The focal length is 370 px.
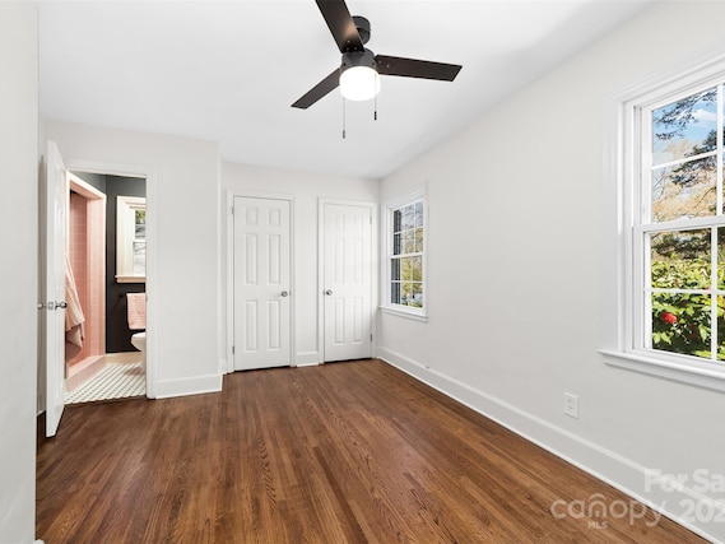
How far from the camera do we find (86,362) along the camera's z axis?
4.46 metres

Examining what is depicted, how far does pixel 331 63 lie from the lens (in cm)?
226

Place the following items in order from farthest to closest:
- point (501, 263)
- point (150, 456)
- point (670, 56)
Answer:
1. point (501, 263)
2. point (150, 456)
3. point (670, 56)

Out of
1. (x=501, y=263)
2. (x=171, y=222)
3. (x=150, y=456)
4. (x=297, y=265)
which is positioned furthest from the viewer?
(x=297, y=265)

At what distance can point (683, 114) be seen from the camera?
1.76 metres

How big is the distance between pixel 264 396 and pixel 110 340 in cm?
281

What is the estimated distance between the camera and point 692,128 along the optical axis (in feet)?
5.68

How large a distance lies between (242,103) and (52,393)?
95.7 inches

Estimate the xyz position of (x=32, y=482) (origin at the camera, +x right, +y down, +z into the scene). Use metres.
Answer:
(-1.18, 0.75, 1.32)

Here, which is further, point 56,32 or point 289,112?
point 289,112

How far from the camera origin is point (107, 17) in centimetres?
184

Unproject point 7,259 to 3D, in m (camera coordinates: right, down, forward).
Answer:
(-1.03, -0.04, 1.08)

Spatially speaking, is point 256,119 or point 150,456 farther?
point 256,119

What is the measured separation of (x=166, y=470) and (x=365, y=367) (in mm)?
2542

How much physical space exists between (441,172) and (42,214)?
3.34 m

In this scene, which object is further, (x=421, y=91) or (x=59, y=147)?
(x=59, y=147)

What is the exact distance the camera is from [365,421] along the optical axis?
279 cm

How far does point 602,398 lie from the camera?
201cm

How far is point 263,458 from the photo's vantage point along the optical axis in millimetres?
2253

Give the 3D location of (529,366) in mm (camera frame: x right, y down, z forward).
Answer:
(1149, 647, 2489)

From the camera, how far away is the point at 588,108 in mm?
2088

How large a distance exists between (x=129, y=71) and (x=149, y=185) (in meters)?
1.18

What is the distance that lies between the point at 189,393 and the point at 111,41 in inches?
109
